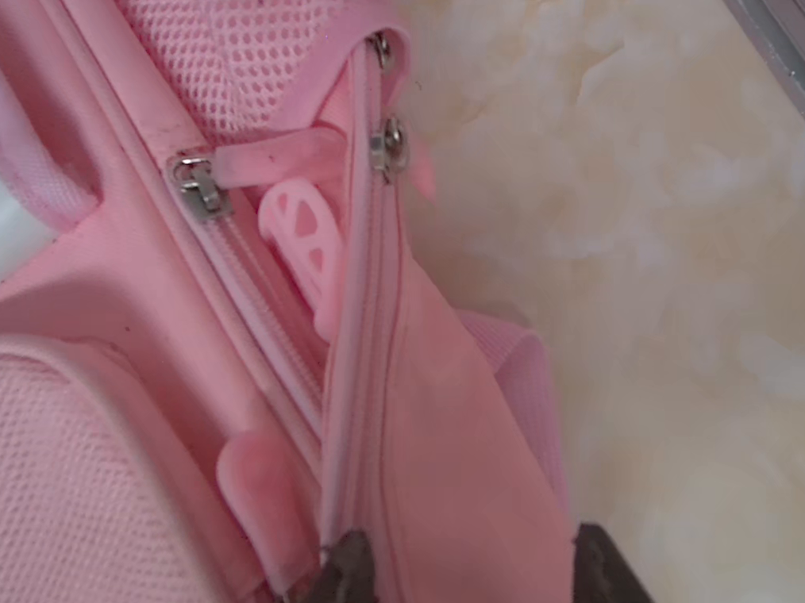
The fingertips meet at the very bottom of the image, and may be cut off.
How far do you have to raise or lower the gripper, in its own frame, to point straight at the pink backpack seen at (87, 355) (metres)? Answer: Looks like 0.025m up.
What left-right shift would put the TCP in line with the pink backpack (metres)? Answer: About 0.077m to the left.
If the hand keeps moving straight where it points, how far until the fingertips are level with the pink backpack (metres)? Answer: Something like 0.028m.
